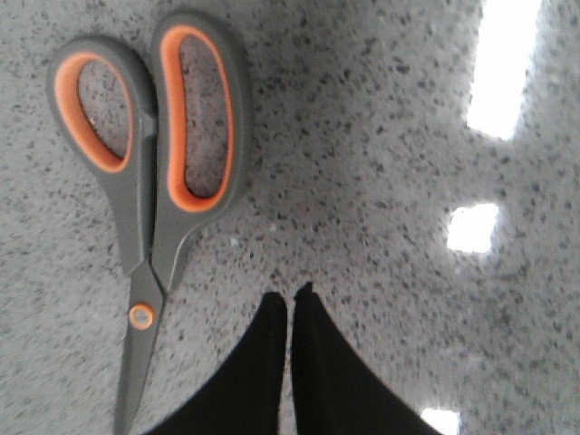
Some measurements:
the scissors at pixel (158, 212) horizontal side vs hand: left
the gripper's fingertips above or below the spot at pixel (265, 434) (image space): above
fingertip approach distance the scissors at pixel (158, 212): 6.2 cm
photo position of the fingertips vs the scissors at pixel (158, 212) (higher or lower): lower
